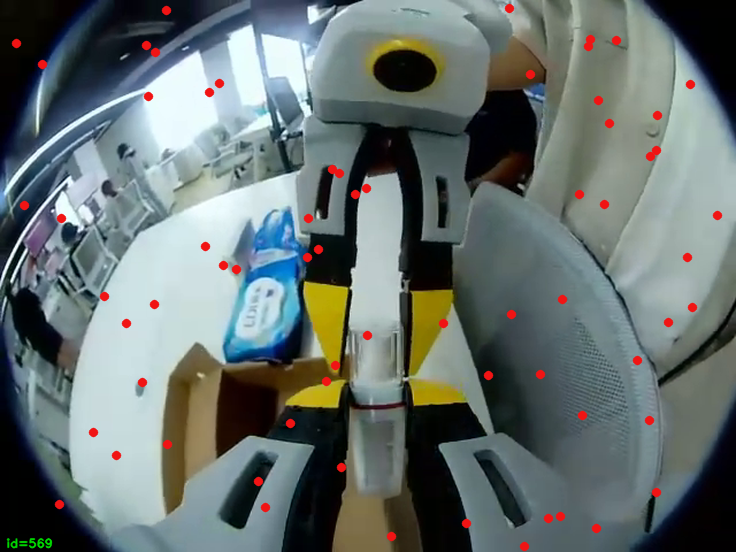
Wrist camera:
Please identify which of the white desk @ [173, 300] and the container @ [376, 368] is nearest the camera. The container
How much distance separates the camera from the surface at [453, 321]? 317 mm
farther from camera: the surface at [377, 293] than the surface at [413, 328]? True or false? True
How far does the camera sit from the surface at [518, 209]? 250 mm
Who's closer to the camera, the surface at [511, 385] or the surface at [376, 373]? The surface at [376, 373]
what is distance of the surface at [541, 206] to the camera 245 mm
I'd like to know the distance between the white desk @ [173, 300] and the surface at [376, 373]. 547 mm
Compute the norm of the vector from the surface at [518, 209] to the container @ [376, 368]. 253 mm
